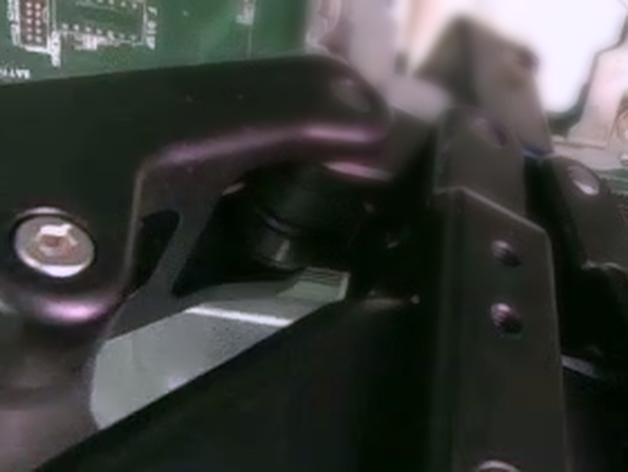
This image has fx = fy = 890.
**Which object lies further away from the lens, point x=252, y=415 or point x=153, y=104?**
point x=153, y=104

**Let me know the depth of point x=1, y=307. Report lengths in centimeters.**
6.9 cm

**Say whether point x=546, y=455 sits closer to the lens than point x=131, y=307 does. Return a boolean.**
true

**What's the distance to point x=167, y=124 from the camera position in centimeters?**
9.2 cm

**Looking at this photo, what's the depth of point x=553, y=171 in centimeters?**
12.4 cm

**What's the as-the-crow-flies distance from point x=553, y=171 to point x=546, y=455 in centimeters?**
6.2 cm

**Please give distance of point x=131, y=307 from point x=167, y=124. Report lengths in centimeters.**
1.9 cm

